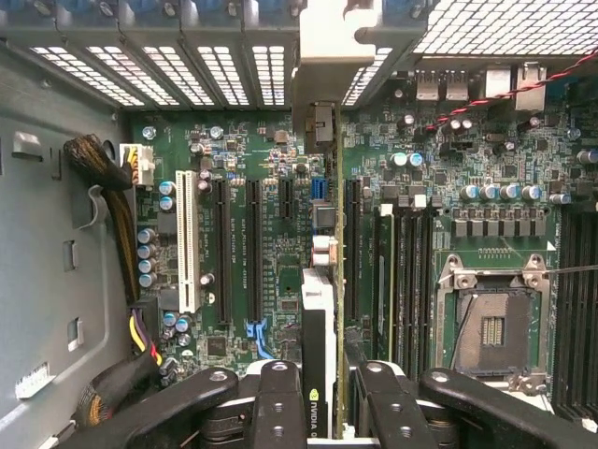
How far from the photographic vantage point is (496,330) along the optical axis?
24.1 cm

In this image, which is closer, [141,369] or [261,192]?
[141,369]

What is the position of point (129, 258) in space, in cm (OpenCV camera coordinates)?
(-10.2, 1.8, 22.1)

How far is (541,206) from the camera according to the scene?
0.778 ft

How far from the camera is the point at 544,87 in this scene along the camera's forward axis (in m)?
0.20

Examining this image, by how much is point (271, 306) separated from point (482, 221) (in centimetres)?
14.5

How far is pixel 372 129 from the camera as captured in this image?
231 mm

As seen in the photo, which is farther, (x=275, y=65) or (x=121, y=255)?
(x=121, y=255)

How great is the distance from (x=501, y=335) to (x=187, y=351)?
20.7cm

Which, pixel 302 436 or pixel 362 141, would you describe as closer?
pixel 302 436

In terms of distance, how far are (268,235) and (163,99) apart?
0.324ft

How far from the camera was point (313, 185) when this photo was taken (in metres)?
0.23

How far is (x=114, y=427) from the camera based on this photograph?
0.08 meters

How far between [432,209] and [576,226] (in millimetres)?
102

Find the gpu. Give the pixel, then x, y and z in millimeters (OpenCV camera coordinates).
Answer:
[318,323], at (7, 31, 123)

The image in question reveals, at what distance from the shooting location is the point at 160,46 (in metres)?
0.13

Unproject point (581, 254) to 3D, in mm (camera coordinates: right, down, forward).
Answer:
(184, 17, 236)

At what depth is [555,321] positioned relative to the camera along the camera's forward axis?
0.24 meters
